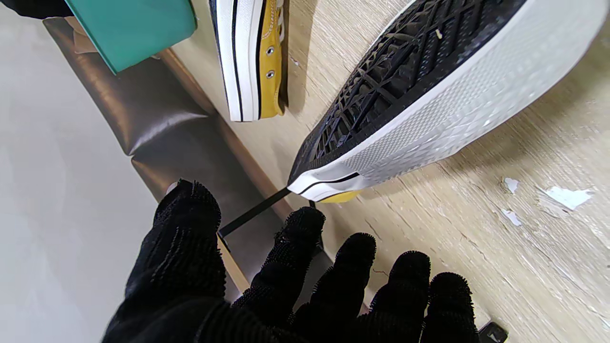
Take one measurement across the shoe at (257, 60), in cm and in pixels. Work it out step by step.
True span ≈ 5.5 cm
Opposite edges: (220, 60), (281, 60)
Span in pixels = 281 - 220 = 61 px
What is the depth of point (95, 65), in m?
0.600
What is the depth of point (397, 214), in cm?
24.5
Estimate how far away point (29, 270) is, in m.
0.445
